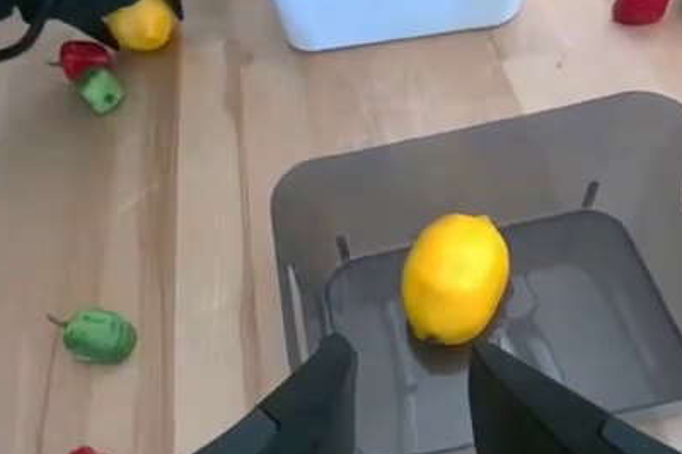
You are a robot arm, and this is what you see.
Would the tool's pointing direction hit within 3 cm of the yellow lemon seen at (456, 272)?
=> No
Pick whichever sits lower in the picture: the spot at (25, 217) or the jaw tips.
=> The jaw tips
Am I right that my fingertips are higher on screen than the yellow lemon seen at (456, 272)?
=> No
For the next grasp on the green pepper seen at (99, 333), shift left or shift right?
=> Left
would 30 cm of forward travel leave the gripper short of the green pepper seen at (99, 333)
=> No
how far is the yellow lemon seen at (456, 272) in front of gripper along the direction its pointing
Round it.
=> 14 cm
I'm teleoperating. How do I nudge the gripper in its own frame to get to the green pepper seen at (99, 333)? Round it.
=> 15 cm to the left, 8 cm down and 17 cm forward
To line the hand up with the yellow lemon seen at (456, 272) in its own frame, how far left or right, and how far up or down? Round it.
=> 3 cm to the right and 4 cm down
